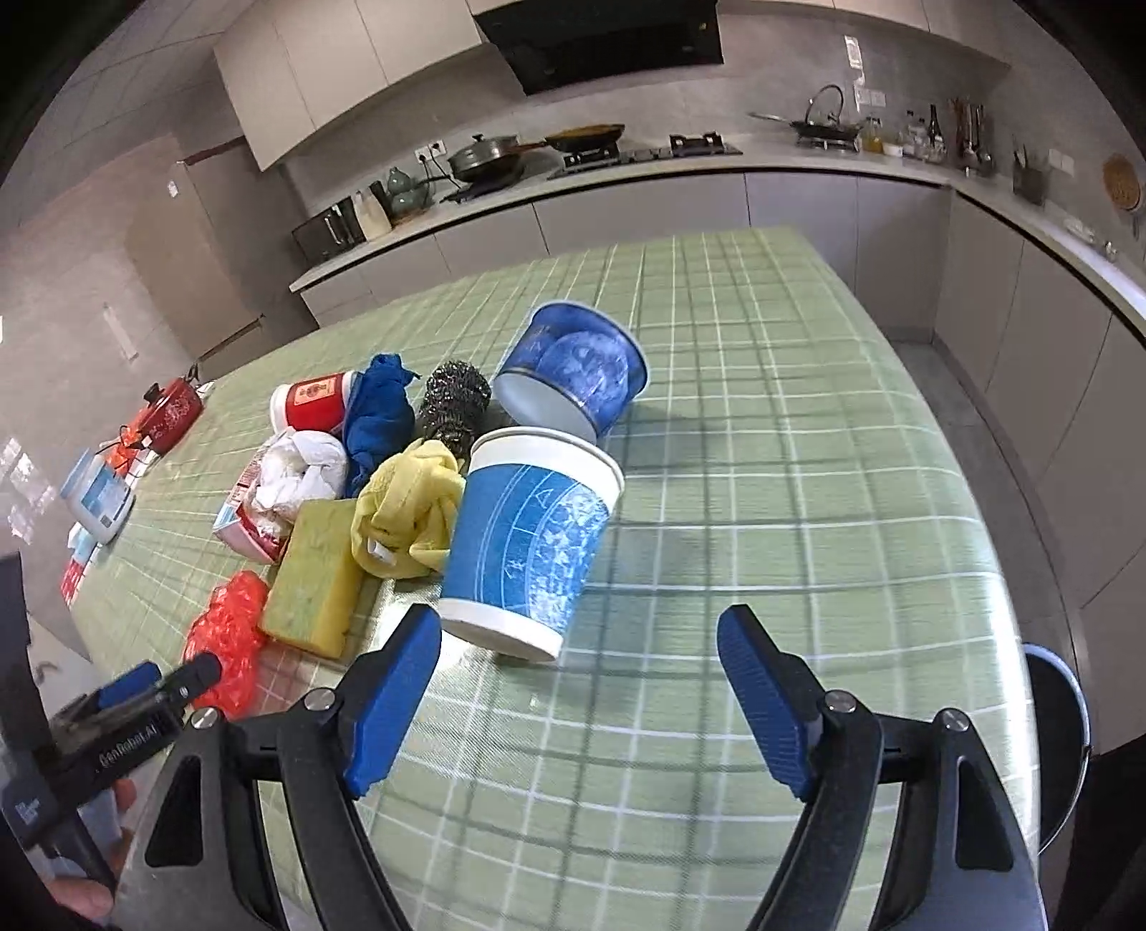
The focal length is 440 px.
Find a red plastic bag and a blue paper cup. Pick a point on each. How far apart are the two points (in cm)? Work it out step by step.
Red plastic bag: pixel (224, 628), depth: about 18.2 cm
Blue paper cup: pixel (543, 493), depth: about 16.3 cm
Difference across the image: about 20.3 cm
Depth difference = 18.2 - 16.3 = 1.9 cm
Straight-line distance = sqrt(difference across the image^2 + depth difference^2) = sqrt(20.3^2 + 1.9^2) = 20.4 cm
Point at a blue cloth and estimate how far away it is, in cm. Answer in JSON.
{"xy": [379, 415], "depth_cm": 29.5}
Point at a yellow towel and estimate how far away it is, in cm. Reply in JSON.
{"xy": [407, 505], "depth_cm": 20.2}
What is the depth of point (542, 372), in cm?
21.3
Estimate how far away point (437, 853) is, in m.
0.12
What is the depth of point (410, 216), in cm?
169.4
